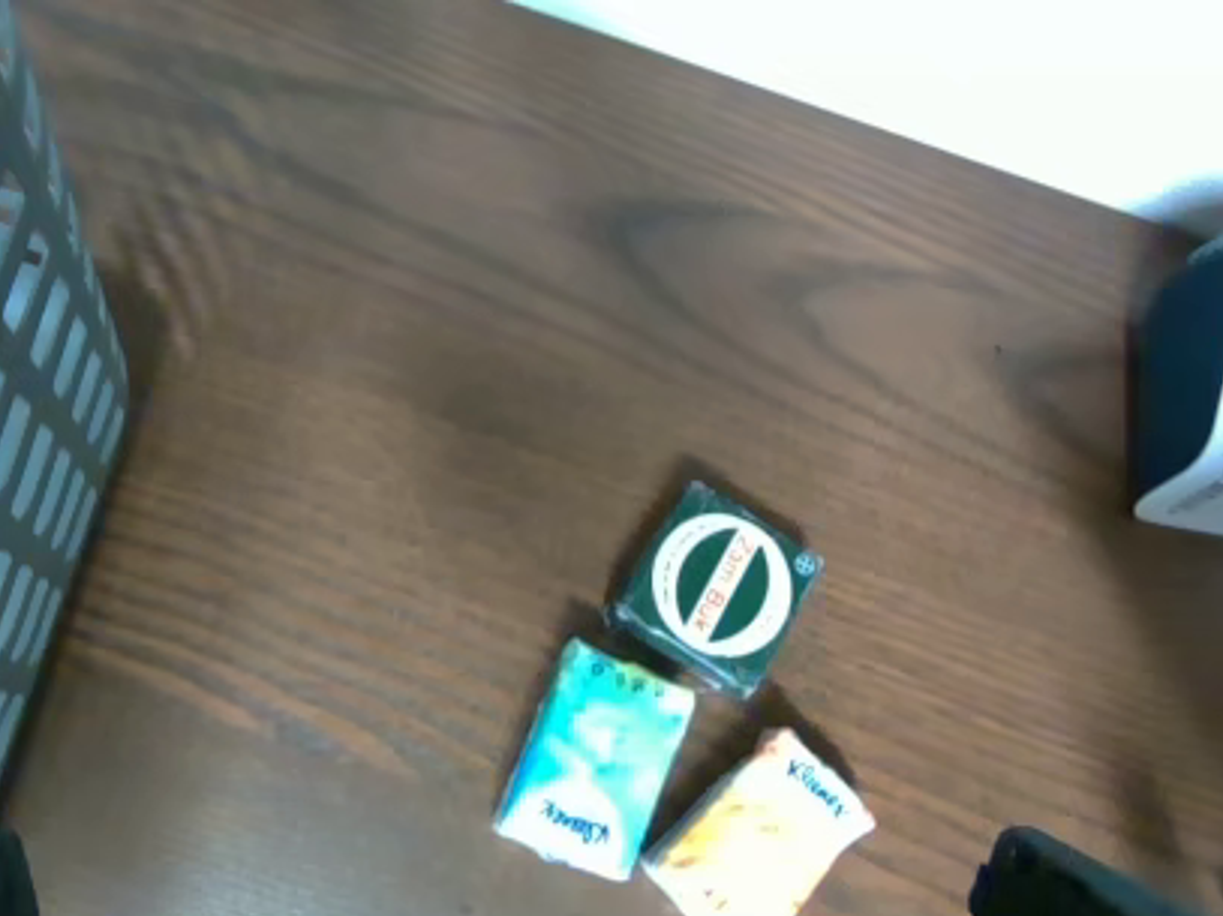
Question: What does the mint packet at pixel column 614, row 716 measure lengthwise?
Answer: 7.4 centimeters.

Question: What's the distance from my viewpoint to the mint packet at pixel column 614, row 716?
Answer: 35.5 centimeters.

Question: Tell me how wide the mint packet at pixel column 614, row 716 is.
Answer: 5.0 centimeters.

